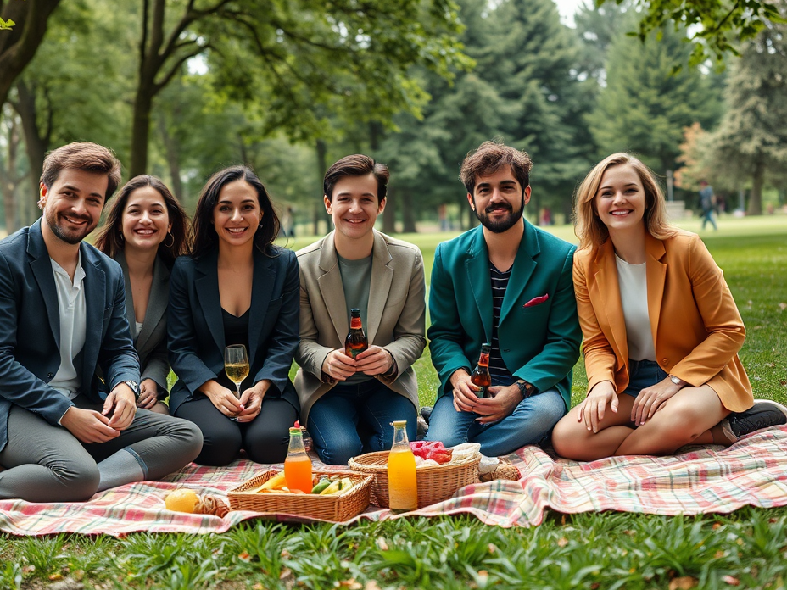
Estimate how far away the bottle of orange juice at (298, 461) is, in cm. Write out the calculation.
Endpoints: (295, 421), (299, 492)
Actual span ≈ 37.0 cm
Span in the image = √((299 - 295)² + (492 - 421)²) = 71 px
Focal length ≈ 760 px
Distance from the camera = focal length · actual span / span in the image = 760 · 37.0 / 71 = 396.1 cm
